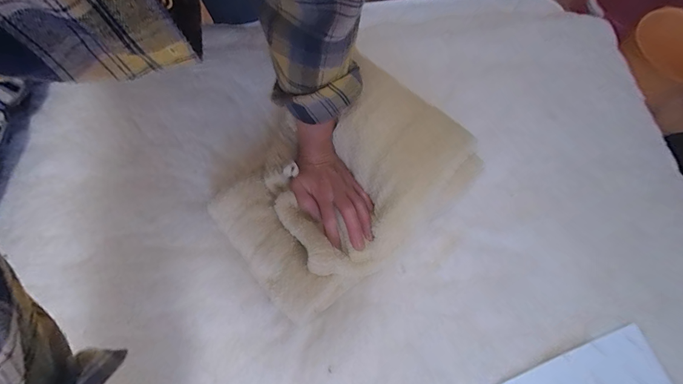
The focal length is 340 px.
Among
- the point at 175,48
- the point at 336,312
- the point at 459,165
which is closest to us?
the point at 175,48

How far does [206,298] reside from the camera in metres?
0.454

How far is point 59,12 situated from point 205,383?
1.363 feet

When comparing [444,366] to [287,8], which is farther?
[444,366]

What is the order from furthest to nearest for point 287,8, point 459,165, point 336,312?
point 336,312 → point 459,165 → point 287,8

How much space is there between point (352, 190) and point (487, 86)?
0.996ft

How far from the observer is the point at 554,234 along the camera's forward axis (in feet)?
1.635

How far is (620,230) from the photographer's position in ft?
1.635

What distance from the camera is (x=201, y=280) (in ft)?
1.517

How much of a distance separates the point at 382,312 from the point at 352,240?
11.0cm

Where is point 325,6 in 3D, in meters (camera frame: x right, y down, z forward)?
(-0.014, -0.164, 0.299)

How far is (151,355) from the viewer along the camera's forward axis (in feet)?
1.373

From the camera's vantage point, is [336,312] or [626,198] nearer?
[336,312]

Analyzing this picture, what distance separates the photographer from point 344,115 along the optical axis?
0.447m

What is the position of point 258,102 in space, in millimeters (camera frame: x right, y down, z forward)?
(-142, -154, 580)

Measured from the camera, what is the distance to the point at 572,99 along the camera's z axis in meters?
0.581

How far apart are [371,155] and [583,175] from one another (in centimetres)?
34.8

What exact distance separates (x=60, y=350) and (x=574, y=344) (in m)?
0.550

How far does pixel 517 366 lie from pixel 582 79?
1.654 ft

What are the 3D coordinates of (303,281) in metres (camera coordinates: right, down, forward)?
(-0.048, 0.112, 0.422)

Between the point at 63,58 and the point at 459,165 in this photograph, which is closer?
the point at 63,58

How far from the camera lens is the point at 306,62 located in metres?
0.344

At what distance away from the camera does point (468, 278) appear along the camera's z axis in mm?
478
